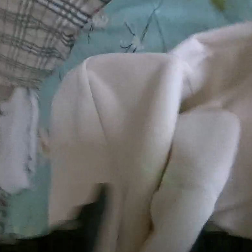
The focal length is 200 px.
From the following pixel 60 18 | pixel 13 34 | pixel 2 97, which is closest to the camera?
pixel 60 18

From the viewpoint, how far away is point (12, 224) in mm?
596

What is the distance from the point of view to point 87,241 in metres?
0.070

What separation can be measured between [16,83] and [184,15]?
0.541 m

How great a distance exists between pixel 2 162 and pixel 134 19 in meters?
0.718

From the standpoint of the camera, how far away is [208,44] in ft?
0.418

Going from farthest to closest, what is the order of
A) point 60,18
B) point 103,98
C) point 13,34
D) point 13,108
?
point 13,108, point 13,34, point 60,18, point 103,98

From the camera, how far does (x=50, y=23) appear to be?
33.1 centimetres

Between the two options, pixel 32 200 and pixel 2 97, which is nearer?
pixel 32 200

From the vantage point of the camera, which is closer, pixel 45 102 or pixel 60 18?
pixel 60 18

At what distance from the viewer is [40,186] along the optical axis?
1.470ft

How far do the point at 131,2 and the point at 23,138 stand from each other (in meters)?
0.490

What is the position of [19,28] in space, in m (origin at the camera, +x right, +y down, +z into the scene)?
(-0.225, -0.206, 0.340)

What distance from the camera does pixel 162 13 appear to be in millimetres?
199

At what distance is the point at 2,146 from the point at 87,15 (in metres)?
0.634

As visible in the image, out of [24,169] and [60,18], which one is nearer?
[60,18]

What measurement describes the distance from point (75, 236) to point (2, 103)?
834 mm

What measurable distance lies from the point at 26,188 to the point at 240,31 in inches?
26.16

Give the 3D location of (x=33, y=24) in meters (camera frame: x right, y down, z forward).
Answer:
(-0.186, -0.204, 0.332)

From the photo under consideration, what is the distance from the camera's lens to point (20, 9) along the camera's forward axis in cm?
29.1

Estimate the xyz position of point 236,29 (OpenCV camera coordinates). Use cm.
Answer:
(7.4, -6.8, 11.0)

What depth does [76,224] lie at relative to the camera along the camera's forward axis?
0.261 feet

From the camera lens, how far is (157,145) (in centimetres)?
11.8
